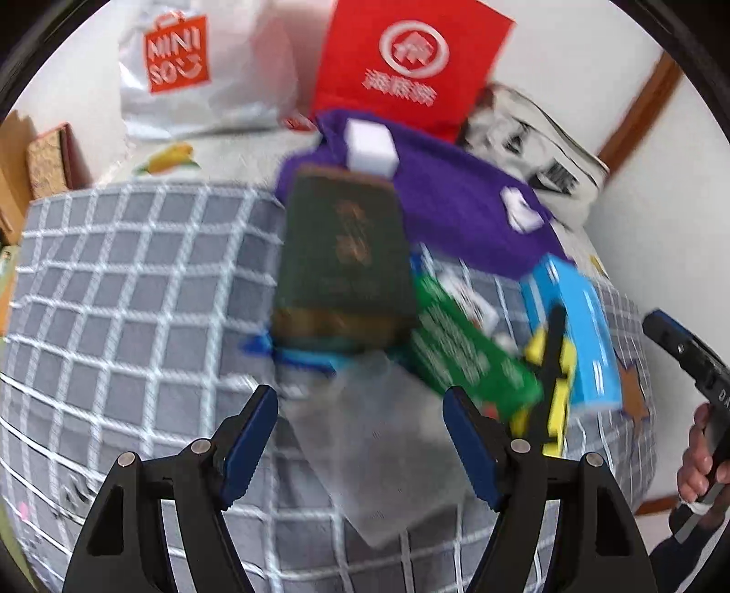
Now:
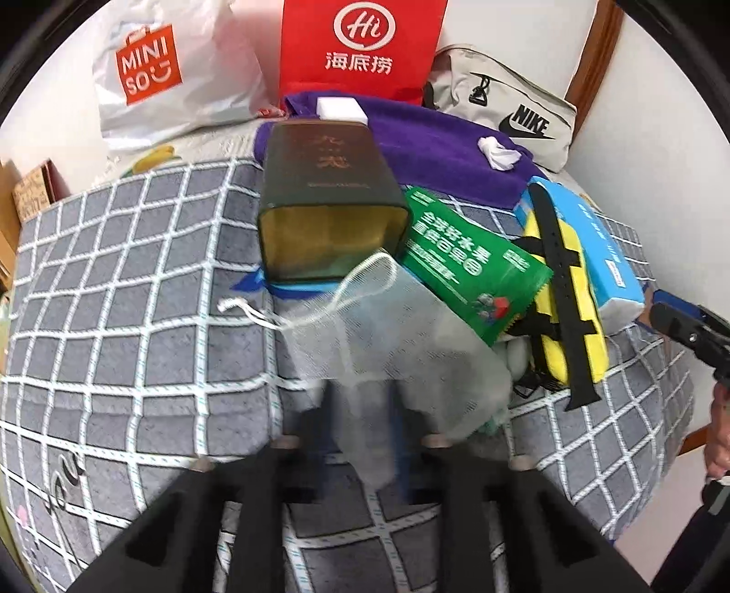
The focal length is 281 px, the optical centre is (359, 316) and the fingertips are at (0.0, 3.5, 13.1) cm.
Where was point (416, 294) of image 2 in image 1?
[409, 397]
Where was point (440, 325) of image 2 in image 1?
[426, 423]
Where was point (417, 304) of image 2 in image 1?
[408, 406]
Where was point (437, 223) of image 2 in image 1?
[443, 318]
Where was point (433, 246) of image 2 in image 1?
[435, 342]
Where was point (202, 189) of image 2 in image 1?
[216, 219]
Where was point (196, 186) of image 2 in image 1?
[210, 215]
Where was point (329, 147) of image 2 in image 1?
[351, 219]
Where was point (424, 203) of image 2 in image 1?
[433, 295]
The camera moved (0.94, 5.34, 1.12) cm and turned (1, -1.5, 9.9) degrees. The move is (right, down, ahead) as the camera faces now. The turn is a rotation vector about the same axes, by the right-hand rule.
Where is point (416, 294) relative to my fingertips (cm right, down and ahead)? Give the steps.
Match in image 1: (409, 397)
Lens distortion: small
Without the rotation = (409, 397) rotated by (-1, 1.5, -9.9) degrees = (431, 392)
Disparity in y = 392 − 294 = 98 px
Pixels from centre = 392 − 316 = 76 px
Depth = (focal length × move down − pixels from centre × move ahead) ÷ disparity = (281 × 5.34 − 76 × 1.12) ÷ 98 = (1500.54 − 85.12) ÷ 98 = 1415.42 ÷ 98 = 14.4 cm
Right of the camera = (x − centre x) × depth ÷ focal length = (416 − 359) × 14.4 ÷ 281 = 2.9 cm
Down from the camera = (y − centre y) × depth ÷ focal length = (294 − 316) × 14.4 ÷ 281 = -1.1 cm
Offset = (right, down, depth) − fingertips = (2.9, -1.1, 14.4) − (0.0, 3.5, 13.1) = (2.9, -4.6, 1.3) cm
Would closing now pinch that exact spot? no
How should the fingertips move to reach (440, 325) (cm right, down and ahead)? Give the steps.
Match in image 1: (426, 423)
Lens distortion: too large to triangulate
Depth ≈ 14.4 cm
Right of the camera ≈ 4.3 cm
Down from the camera ≈ 0.4 cm
Offset = (right, down, depth) − fingertips = (4.3, 0.4, 14.4) − (0.0, 3.5, 13.1) = (4.3, -3.1, 1.3) cm
Would closing now pinch that exact spot? no
